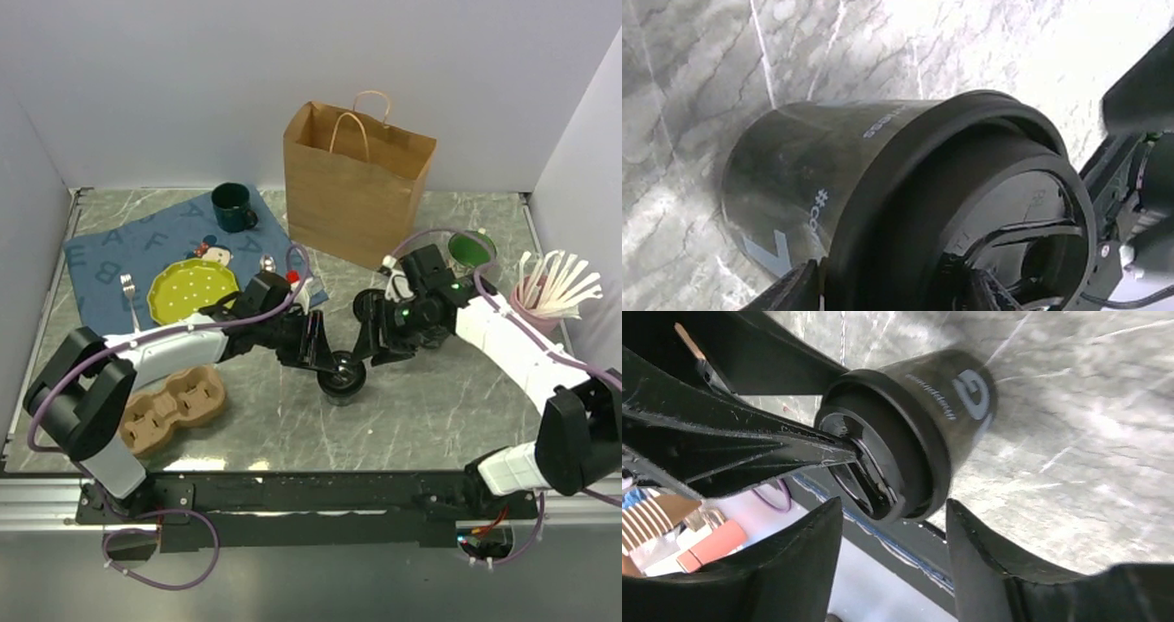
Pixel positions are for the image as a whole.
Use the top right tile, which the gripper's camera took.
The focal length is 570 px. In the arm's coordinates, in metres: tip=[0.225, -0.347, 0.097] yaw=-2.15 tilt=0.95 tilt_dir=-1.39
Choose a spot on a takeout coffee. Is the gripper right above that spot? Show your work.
Takeout coffee: pixel (888, 196)
Going straight down, the gripper lands at: (892, 280)
Offset right in the picture ≈ -0.009 m
Offset up in the picture ≈ 0.026 m
Picture right, in the arm's axes = (cos(yaw), sin(yaw)) = (cos(-2.15), sin(-2.15)) = (-0.547, -0.837)
Picture up, in the arm's axes = (-sin(yaw), cos(yaw)) = (0.837, -0.547)
Move = offset right × picture right + offset up × picture up = -0.009 × (-0.547, -0.837) + 0.026 × (0.837, -0.547) = (0.027, -0.007) m
Target = tip + move = (0.225, -0.347) + (0.027, -0.007) = (0.252, -0.354) m
Length of the move = √(0.027² + (-0.007)²) = 0.028 m
Lined up (within 0.02 m)? 0.028 ≥ 0.02, so no
